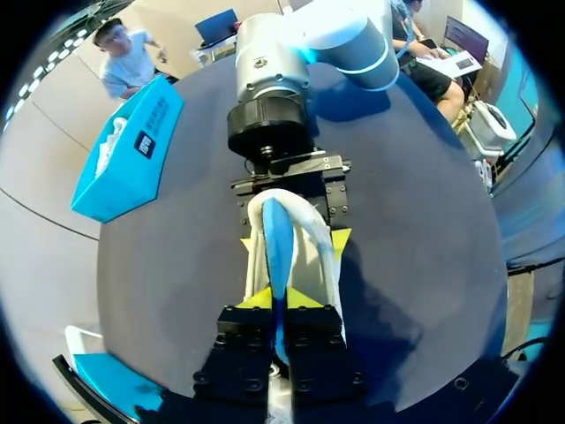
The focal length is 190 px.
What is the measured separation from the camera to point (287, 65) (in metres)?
0.159

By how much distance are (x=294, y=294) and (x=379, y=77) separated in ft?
0.965

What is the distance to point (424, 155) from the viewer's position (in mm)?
226

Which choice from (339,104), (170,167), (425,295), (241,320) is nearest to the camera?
(241,320)

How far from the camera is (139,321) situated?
250mm

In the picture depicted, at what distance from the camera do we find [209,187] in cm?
30.2

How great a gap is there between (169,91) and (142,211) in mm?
358

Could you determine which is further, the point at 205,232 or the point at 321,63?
the point at 321,63

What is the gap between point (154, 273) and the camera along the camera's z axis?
27.5 cm

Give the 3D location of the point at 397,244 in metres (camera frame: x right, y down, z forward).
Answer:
(0.148, 0.036, 0.201)

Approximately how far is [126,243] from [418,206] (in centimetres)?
56.6

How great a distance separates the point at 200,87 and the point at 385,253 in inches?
26.66

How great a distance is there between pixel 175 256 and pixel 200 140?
0.815 feet

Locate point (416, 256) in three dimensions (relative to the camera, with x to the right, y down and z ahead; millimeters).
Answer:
(173, 52, 189)

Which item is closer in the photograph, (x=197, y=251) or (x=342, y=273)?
(x=342, y=273)

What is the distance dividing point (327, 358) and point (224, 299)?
20.8 cm

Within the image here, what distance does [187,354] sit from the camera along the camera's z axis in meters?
0.212

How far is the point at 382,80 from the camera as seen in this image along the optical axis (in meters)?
0.194

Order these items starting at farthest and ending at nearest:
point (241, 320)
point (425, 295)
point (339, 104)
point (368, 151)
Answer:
point (339, 104), point (368, 151), point (425, 295), point (241, 320)

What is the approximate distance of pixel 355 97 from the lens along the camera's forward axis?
0.979ft

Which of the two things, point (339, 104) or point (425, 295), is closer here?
point (425, 295)

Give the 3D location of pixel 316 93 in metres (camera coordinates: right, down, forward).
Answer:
(0.074, -0.257, 0.325)

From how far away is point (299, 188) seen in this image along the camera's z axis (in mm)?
198
